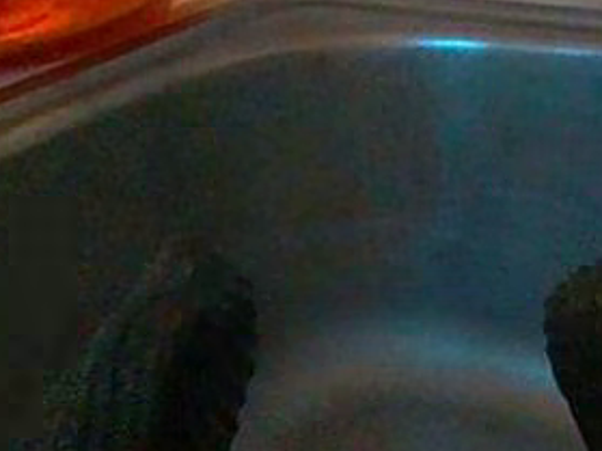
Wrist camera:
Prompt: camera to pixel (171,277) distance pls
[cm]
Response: 9.2

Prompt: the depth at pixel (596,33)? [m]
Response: 0.337

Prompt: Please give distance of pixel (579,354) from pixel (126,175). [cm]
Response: 24.4

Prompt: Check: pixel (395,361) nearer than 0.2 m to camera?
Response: no

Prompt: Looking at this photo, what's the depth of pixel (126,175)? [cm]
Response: 31.8

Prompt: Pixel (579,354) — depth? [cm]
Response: 9.6

